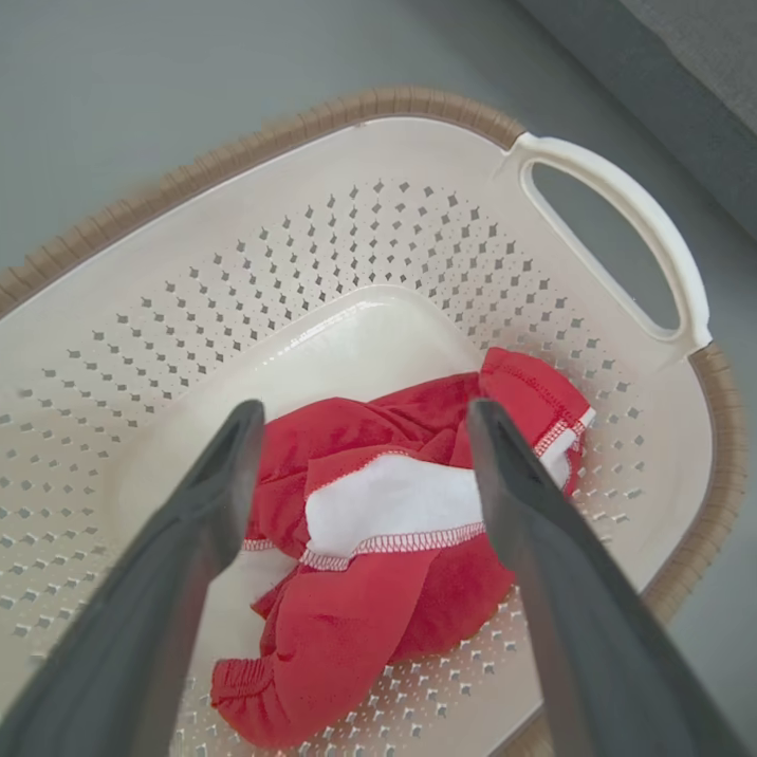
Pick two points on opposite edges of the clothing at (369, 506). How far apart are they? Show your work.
Physical size ≈ 15.6 cm
Endpoints: (306, 406), (457, 644)
Apparent size = √((457 − 306)² + (644 − 406)²) = 282 px
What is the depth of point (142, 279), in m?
0.219
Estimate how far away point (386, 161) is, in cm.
24.3
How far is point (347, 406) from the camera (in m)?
0.307
